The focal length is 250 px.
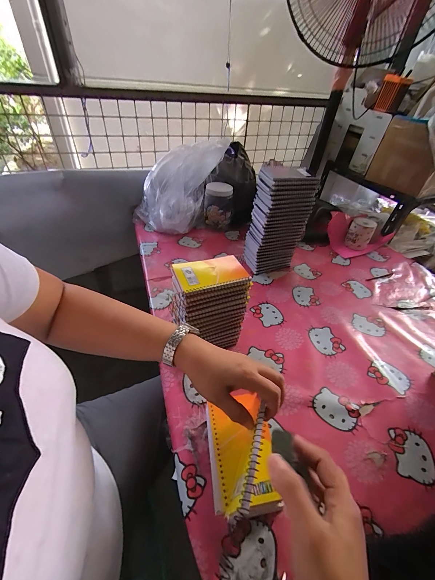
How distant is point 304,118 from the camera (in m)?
1.127

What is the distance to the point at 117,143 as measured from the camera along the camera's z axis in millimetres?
911

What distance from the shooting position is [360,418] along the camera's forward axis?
1.554 ft

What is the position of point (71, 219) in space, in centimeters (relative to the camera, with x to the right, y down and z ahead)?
(-57.3, -27.6, 98.9)

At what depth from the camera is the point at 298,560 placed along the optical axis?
18.6 centimetres

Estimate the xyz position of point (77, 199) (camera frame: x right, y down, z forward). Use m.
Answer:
(-0.536, -0.346, 0.967)

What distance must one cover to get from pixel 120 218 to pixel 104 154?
230 mm

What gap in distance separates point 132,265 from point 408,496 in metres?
1.052

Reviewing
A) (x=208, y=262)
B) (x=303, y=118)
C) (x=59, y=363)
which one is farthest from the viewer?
(x=303, y=118)

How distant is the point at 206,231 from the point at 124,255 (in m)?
0.389

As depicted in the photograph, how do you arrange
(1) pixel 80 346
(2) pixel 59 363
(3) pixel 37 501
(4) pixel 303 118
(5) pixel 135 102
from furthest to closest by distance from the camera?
(4) pixel 303 118, (5) pixel 135 102, (1) pixel 80 346, (2) pixel 59 363, (3) pixel 37 501

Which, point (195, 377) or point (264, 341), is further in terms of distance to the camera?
point (264, 341)

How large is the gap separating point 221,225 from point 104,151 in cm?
49.6

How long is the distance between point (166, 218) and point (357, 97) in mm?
953

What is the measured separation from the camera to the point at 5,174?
0.853 meters

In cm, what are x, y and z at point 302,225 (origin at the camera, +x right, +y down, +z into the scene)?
(24.3, -18.6, 72.2)

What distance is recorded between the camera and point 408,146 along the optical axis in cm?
84.2

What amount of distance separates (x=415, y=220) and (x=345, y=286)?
79.0 centimetres

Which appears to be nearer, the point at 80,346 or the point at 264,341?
the point at 80,346

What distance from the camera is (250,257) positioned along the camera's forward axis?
773mm

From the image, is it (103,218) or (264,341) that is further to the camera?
(103,218)

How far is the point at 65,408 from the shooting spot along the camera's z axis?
0.237 metres

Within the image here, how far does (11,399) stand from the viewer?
0.634 ft
